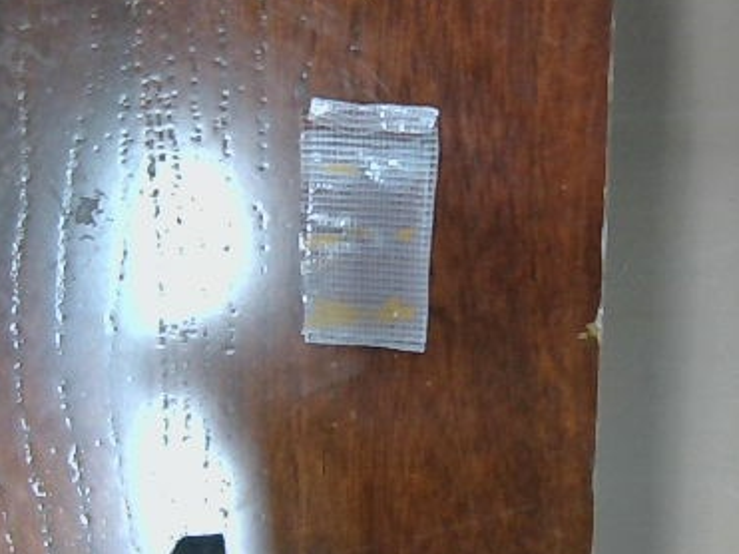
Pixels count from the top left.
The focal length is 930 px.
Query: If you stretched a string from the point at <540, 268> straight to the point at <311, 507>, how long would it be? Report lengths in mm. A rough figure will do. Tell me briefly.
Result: Just about 89 mm.
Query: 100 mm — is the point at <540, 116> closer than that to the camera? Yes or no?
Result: No.
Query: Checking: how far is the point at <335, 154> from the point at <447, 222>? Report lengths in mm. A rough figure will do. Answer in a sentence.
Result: That's roughly 32 mm.
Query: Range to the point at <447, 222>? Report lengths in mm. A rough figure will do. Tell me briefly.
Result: Roughly 231 mm from the viewpoint.
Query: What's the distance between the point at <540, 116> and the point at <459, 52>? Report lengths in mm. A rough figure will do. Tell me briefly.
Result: 25 mm
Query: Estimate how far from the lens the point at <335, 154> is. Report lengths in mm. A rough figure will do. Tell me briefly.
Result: Looks like 229 mm.
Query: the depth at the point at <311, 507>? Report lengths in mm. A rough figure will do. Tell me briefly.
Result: Roughly 253 mm.
